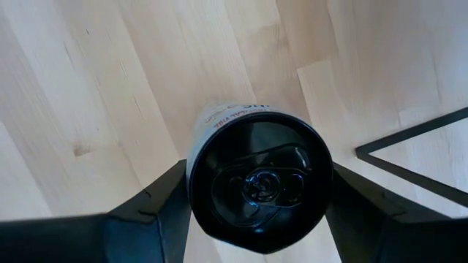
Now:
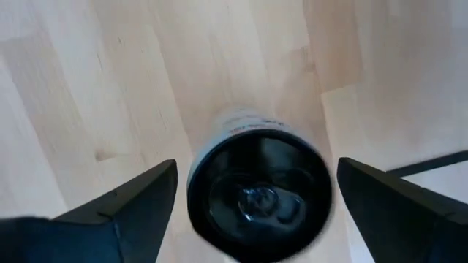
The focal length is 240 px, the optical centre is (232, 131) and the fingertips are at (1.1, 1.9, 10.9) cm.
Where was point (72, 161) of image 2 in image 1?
[50, 160]
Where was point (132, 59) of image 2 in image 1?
[102, 50]
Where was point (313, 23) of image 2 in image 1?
out of view
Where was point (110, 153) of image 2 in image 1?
[89, 148]
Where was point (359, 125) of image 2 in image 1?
[338, 98]
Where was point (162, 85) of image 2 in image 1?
[136, 74]
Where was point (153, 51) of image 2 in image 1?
[123, 40]
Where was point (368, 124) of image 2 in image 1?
[347, 96]
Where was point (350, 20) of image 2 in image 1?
out of view
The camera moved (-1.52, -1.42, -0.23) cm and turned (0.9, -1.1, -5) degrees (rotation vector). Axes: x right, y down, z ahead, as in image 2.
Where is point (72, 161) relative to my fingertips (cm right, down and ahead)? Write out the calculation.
Same point in image 1: (50, 160)
Lens distortion: small
Corrected for the turn = (50, 160) rotated by (-0.9, 1.1, 5) degrees = (55, 148)
Shift in x = 55 - 72 = -17 px
Pixels from centre = 55 - 232 = -177 px
Depth = (focal length * move right - pixels from centre * move ahead) / shift = (240 * (-1.52) - (-177) * (-0.23)) / (-17) = (-364.8 - 40.71) / (-17) = -405.51 / (-17) = 23.9 cm
Right of the camera ≈ -16.2 cm
Down from the camera ≈ 3.1 cm
From the fingertips = (right, down, depth) - fingertips = (-16.2, 3.1, 23.9) - (1.1, 1.9, 10.9) = (-17.3, 1.2, 13.0) cm
Between the fingers? no
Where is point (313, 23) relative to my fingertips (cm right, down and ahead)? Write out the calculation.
Same point in image 1: out of view, so can't triangulate
Depth ≈ 22.7 cm
Right of the camera = (x - centre x) * depth / focal length = (313 - 232) * 22.7 / 240 = 7.7 cm
Down from the camera = (y - centre y) * depth / focal length = (23 - 131) * 22.7 / 240 = -10.2 cm
From the fingertips = (right, down, depth) - fingertips = (7.7, -10.2, 22.7) - (1.1, 1.9, 10.9) = (6.6, -12.1, 11.8) cm
Between the fingers? no
